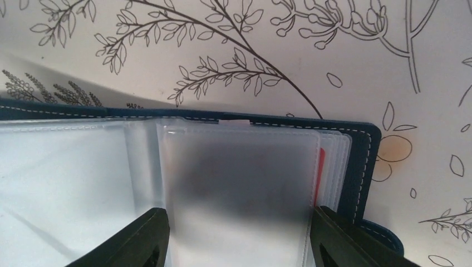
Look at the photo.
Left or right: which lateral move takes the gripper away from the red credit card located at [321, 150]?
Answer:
left
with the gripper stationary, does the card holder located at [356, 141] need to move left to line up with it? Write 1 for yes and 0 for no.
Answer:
1
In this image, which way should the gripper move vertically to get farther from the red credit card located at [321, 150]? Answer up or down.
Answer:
down
